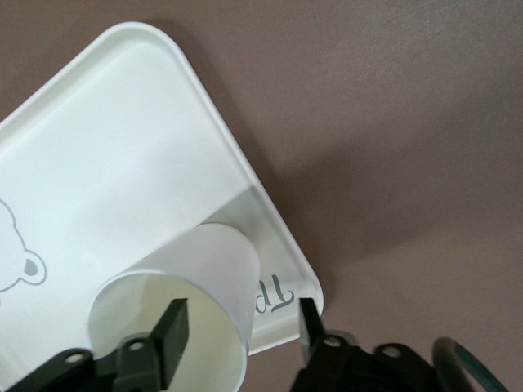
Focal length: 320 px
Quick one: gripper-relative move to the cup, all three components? Measured from the fingertips in the gripper frame, the cup lies 1.5 cm to the left, 2.9 cm up and 1.4 cm back.
